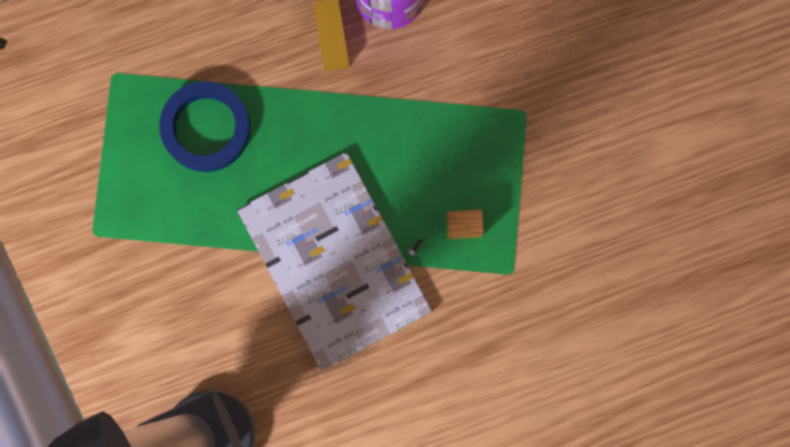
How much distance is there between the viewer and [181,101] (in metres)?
1.553

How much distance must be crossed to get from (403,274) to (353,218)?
3.58 inches

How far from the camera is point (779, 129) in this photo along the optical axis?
1575 mm

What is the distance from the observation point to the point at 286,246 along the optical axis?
153.9 cm

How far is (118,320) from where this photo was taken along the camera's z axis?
60.85 inches

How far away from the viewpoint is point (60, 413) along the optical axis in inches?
32.70

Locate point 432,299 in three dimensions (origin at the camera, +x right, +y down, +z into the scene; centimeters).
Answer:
(4.6, 9.2, 154.9)

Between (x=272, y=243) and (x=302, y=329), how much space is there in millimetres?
110

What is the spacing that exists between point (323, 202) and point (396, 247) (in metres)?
0.103

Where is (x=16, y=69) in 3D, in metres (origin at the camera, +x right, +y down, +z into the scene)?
(-0.470, -0.191, 1.583)

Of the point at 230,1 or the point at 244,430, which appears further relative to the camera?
the point at 230,1

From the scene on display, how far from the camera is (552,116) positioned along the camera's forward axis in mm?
1576

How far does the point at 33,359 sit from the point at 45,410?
1.48 inches

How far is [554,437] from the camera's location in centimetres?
152.9

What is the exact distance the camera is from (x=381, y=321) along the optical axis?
1529 millimetres
